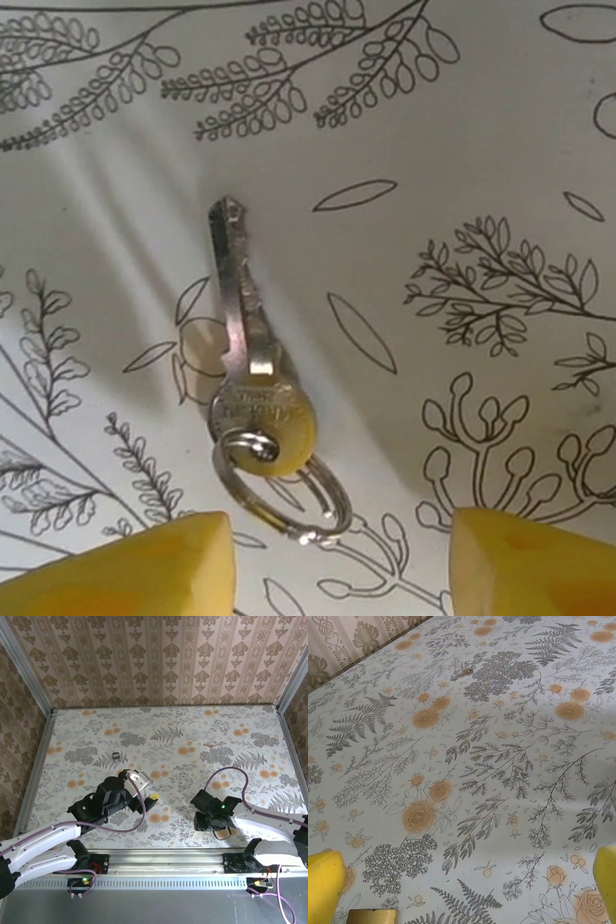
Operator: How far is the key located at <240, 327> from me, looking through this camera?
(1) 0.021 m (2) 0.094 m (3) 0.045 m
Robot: (2) 0.094 m
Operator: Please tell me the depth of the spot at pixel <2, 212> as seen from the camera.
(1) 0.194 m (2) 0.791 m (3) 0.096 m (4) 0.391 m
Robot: (3) 0.096 m
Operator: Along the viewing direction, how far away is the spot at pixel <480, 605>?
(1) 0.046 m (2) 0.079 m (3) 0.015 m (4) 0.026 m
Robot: (2) 0.079 m
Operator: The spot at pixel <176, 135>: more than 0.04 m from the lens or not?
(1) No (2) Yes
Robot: (2) Yes
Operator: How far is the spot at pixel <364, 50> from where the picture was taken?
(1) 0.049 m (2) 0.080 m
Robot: (2) 0.080 m
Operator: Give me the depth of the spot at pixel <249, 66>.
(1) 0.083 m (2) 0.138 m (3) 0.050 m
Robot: (1) 0.083 m
